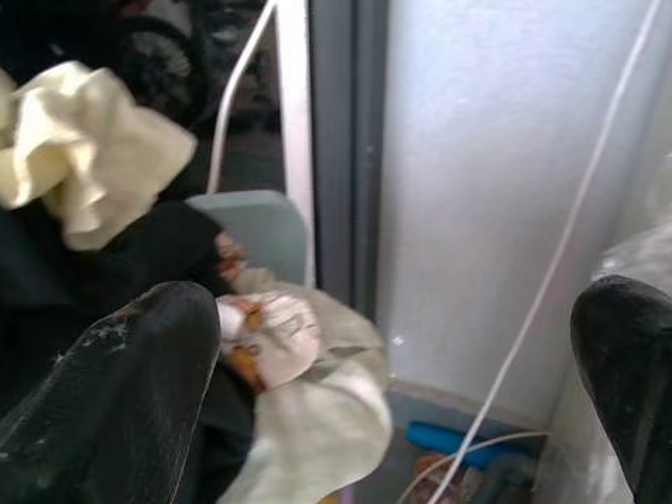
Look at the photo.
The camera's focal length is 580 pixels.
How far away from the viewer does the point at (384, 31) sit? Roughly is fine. 74 cm
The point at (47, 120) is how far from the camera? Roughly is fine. 22 cm
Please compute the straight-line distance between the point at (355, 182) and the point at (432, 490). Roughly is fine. 53 cm
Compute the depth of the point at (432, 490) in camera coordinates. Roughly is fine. 95 cm
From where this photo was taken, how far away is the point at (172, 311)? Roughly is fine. 9 cm
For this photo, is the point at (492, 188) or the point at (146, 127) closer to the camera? the point at (146, 127)
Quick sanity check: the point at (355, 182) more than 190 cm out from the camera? nope
